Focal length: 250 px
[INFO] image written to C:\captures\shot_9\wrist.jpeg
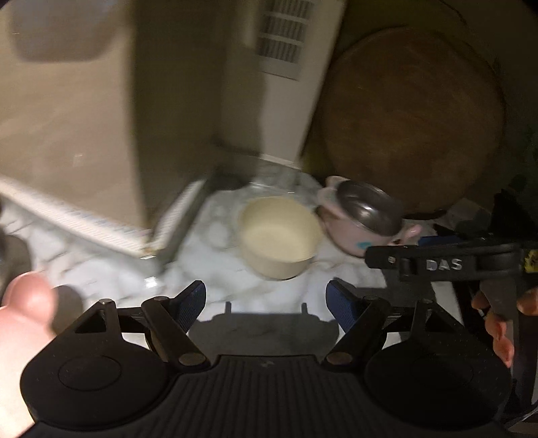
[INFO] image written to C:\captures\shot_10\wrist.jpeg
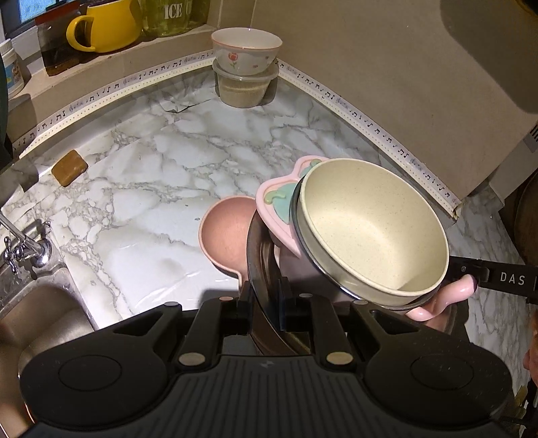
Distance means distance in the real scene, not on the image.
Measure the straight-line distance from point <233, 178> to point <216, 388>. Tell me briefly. About 302 millimetres.
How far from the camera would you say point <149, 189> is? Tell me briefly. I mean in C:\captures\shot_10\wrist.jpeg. Approximately 300 millimetres.
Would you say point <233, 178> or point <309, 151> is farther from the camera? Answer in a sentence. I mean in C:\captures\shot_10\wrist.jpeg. Point <309, 151> is the more distant one.
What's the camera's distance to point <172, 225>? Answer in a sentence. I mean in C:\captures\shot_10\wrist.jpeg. I'd say 282 millimetres.
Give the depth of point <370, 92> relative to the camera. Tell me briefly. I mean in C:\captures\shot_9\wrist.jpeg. Somewhere near 323 millimetres.
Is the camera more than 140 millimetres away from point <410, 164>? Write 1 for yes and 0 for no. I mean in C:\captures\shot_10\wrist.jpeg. 1
